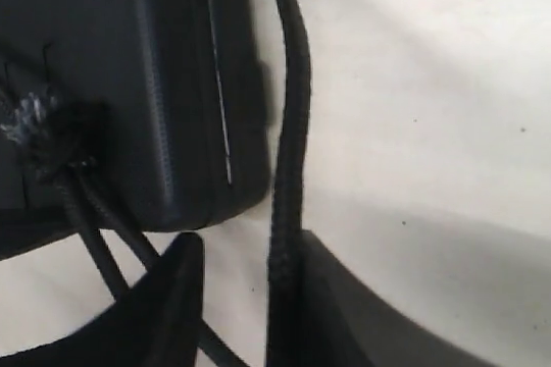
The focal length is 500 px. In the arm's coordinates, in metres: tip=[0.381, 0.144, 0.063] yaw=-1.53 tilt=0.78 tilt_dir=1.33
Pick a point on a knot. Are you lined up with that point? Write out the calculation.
Knot: pixel (42, 130)
Spot straight below the gripper: (386, 224)
Error right in the picture ≈ -0.102 m
Error up in the picture ≈ 0.028 m
Picture right, in the arm's axes = (cos(yaw), sin(yaw)) = (cos(-1.53), sin(-1.53)) = (0.041, -0.999)
Picture up, in the arm's axes = (-sin(yaw), cos(yaw)) = (0.999, 0.041)
Move = error right * picture right + error up * picture up = -0.102 * (0.041, -0.999) + 0.028 * (0.999, 0.041) = (0.024, 0.103) m
New position = tip + move = (0.381, 0.144) + (0.024, 0.103) = (0.405, 0.247) m
Length of the move = sqrt(0.024^2 + 0.103^2) = 0.106 m
Lined up (within 0.02 m)? 0.106 >= 0.02, so no
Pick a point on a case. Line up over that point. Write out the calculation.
Case: pixel (108, 18)
Spot straight below the gripper: (386, 224)
Error right in the picture ≈ -0.089 m
Error up in the picture ≈ 0.070 m
Picture right, in the arm's axes = (cos(yaw), sin(yaw)) = (cos(-1.53), sin(-1.53)) = (0.041, -0.999)
Picture up, in the arm's axes = (-sin(yaw), cos(yaw)) = (0.999, 0.041)
Move = error right * picture right + error up * picture up = -0.089 * (0.041, -0.999) + 0.070 * (0.999, 0.041) = (0.066, 0.092) m
New position = tip + move = (0.381, 0.144) + (0.066, 0.092) = (0.447, 0.236) m
Length of the move = sqrt(0.066^2 + 0.092^2) = 0.113 m
Lined up already (within 0.02 m)? 0.113 >= 0.02, so no
